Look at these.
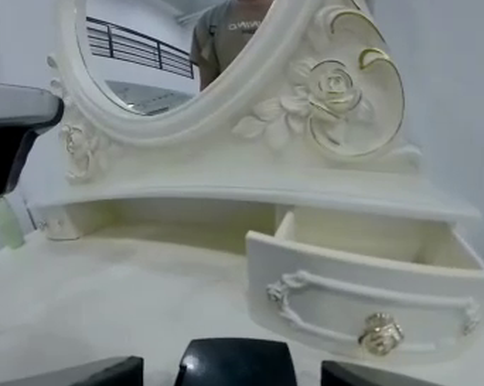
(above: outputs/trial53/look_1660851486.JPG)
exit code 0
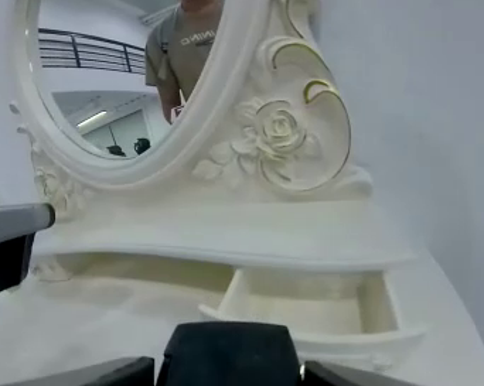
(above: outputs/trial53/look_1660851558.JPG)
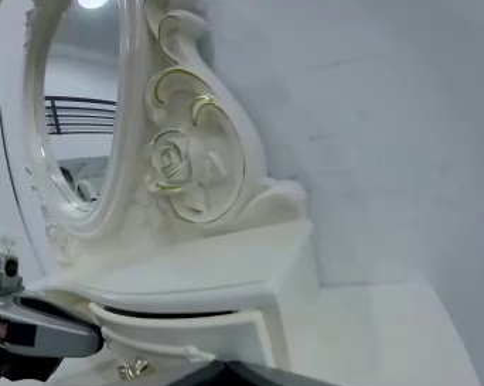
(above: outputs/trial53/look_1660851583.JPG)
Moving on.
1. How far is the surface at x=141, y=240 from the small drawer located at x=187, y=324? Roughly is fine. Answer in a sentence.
A straight line from the surface at x=141, y=240 to the small drawer located at x=187, y=324 would be 10 in long.
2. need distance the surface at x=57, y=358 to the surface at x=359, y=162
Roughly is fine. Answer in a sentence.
Between the surface at x=57, y=358 and the surface at x=359, y=162, the distance is 13 in.
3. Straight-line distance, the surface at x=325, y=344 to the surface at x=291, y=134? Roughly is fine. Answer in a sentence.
A straight line from the surface at x=325, y=344 to the surface at x=291, y=134 would be 8 in long.
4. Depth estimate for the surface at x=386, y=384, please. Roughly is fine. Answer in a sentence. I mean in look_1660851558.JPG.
The depth at the surface at x=386, y=384 is 2 in.
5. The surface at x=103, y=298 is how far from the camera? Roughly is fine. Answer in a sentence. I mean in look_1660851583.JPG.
The depth of the surface at x=103, y=298 is 5 in.
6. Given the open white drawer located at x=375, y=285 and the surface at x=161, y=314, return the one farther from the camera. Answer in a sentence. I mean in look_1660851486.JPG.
Of the two, the open white drawer located at x=375, y=285 and the surface at x=161, y=314, the farther is the surface at x=161, y=314.
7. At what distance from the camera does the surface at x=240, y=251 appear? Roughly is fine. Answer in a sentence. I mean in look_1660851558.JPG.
The z-distance from the camera to the surface at x=240, y=251 is 8 in.
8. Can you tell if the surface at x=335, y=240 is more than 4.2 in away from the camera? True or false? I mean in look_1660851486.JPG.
true
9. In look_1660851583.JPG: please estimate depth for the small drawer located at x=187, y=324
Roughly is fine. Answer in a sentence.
In camera coordinates, the small drawer located at x=187, y=324 has a depth of 4 in.
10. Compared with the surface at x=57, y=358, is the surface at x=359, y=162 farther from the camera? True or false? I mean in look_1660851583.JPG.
true
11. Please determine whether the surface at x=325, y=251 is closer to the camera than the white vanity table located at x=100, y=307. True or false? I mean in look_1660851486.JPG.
true
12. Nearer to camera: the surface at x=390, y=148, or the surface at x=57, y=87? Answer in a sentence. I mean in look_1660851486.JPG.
Of the surface at x=390, y=148 and the surface at x=57, y=87, the camera is closer to the surface at x=390, y=148.
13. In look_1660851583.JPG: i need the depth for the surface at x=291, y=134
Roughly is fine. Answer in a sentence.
The surface at x=291, y=134 sits 9 in from the camera.
